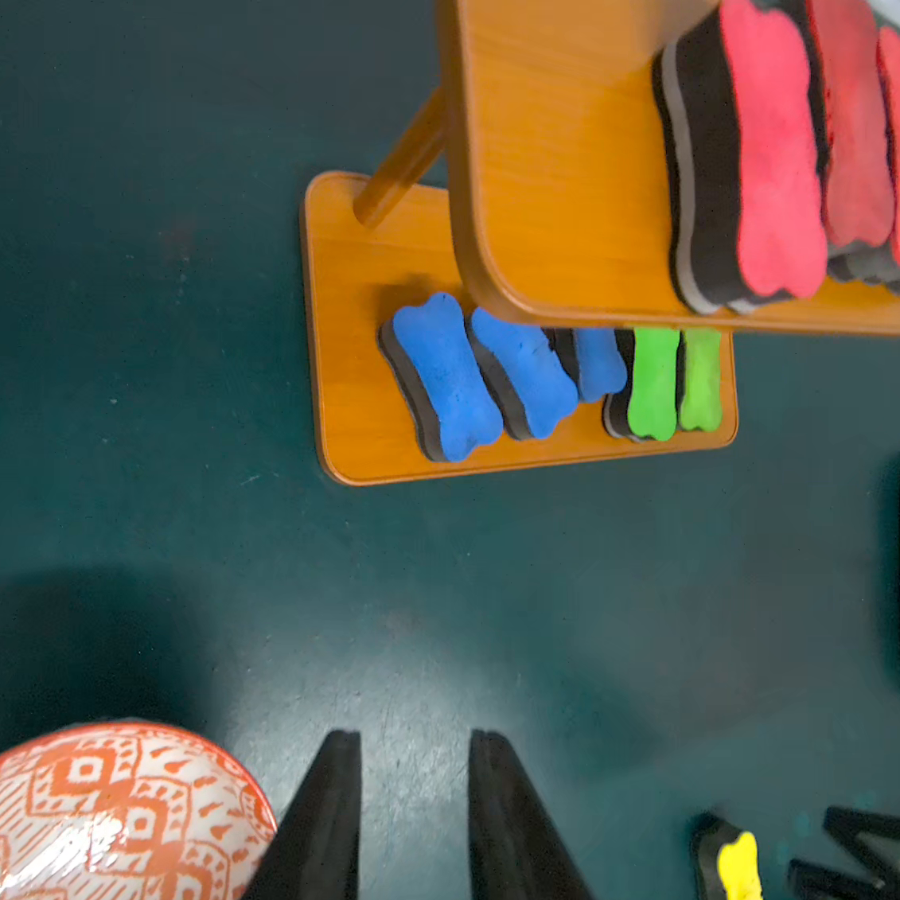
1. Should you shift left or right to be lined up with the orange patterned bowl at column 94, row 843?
Left
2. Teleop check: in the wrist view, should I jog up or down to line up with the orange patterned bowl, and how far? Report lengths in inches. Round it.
Down: 4 inches
